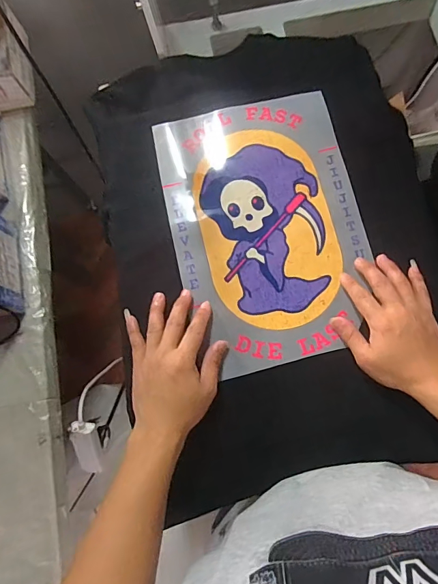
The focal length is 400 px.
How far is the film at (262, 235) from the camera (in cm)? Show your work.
Endpoints: (231, 106), (299, 359)
Real span ≈ 34.5 cm
Apparent span = sqrt((299 - 231)^2 + (359 - 106)^2) = 262 px
Distance from the camera = focal length * real span / apparent span = 400 * 34.5 / 262 = 52.7 cm
